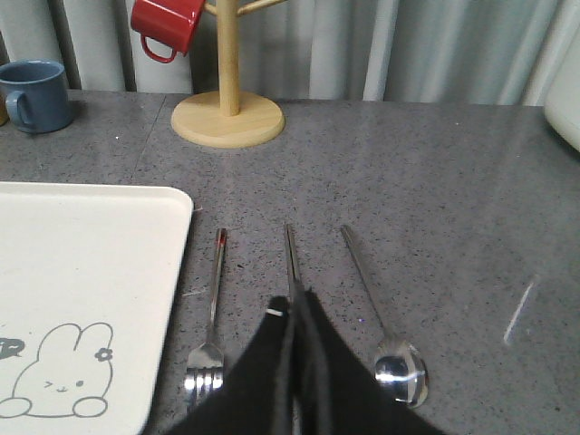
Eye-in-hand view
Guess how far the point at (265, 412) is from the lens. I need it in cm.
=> Approximately 6.6 cm
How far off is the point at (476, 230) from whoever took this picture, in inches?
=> Approximately 17.5 in
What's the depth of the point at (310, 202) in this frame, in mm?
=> Approximately 466 mm
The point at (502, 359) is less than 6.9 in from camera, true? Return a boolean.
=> False
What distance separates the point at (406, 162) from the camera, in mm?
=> Approximately 541 mm
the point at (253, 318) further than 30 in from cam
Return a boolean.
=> False
